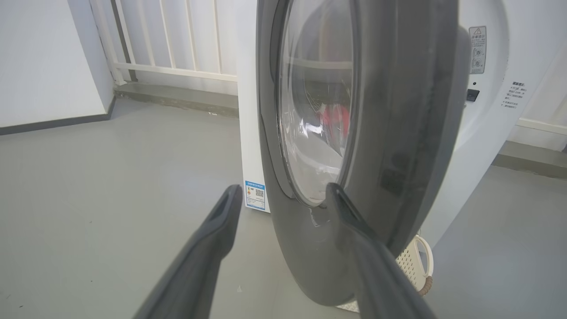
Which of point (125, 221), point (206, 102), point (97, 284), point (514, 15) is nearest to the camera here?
point (514, 15)

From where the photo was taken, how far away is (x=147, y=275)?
567mm

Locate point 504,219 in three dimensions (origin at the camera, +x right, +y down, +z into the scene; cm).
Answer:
(87.3, 19.2, 80.6)

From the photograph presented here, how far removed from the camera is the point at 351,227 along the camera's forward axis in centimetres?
7.6

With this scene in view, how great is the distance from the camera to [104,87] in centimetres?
139.3

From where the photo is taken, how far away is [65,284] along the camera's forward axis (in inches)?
20.71

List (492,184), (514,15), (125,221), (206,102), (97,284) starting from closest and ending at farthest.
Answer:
(514,15) < (97,284) < (125,221) < (492,184) < (206,102)

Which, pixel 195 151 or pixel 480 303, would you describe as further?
pixel 195 151

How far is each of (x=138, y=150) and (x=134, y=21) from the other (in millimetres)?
972

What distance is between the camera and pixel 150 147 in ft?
3.670

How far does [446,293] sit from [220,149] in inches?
41.57

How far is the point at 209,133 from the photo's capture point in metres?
1.288

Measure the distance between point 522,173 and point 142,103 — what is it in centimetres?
256.7

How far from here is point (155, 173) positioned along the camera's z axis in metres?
0.938

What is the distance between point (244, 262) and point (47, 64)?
1.542 m

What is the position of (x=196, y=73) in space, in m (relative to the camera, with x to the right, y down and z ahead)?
(-0.602, -0.682, 1.484)

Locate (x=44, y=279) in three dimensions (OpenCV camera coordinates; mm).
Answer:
(-629, 286, 529)

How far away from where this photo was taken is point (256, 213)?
30.79 inches

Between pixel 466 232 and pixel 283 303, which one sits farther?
pixel 466 232

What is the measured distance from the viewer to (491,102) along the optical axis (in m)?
0.400

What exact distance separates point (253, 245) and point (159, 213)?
1.174 feet

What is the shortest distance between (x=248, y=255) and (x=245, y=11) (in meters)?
0.617

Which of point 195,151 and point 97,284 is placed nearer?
point 97,284
